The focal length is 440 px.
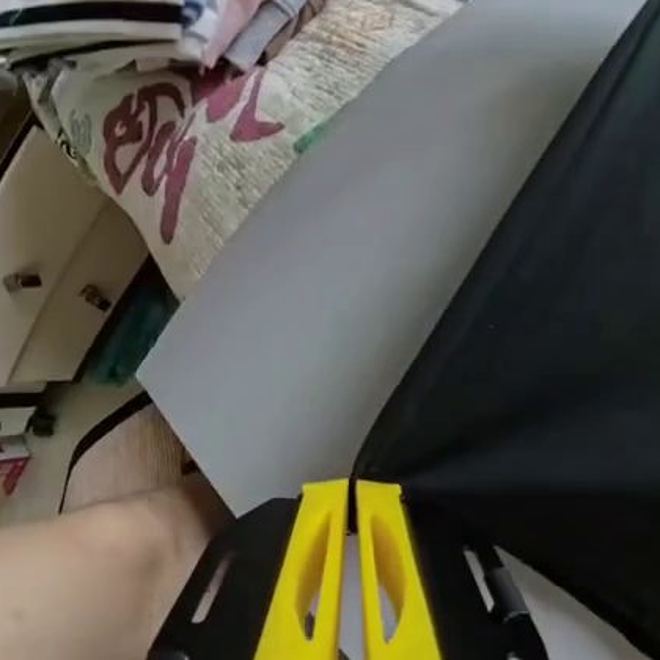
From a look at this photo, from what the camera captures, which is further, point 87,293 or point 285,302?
point 87,293

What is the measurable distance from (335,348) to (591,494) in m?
0.216

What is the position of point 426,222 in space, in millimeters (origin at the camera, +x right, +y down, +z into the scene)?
(71, -84, 342)

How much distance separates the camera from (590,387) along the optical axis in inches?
10.36

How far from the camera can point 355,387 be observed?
1.119ft

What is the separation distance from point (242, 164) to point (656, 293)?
377mm

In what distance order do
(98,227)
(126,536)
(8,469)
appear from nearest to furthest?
(126,536)
(98,227)
(8,469)

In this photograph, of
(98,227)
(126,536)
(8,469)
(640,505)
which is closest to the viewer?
(640,505)

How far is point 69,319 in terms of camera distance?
3.722ft

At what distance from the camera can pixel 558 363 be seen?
0.896ft

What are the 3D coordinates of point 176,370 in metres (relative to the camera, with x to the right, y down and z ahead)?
(-0.151, 0.033, 0.432)

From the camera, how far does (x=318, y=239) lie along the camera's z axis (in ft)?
1.255

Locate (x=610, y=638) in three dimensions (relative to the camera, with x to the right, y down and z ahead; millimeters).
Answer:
(207, 202, 222)

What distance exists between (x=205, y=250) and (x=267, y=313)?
11.8 cm

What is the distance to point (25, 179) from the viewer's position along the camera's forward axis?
77.6cm

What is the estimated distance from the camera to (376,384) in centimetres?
33.4

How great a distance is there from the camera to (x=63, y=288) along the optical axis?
1.042 metres

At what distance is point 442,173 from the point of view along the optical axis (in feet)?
1.131

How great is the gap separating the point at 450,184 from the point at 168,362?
303 millimetres

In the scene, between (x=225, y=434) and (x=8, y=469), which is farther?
(x=8, y=469)

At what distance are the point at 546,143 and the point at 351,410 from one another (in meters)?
0.254

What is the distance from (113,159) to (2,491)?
179.4 centimetres

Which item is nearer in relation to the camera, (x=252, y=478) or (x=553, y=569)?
(x=553, y=569)
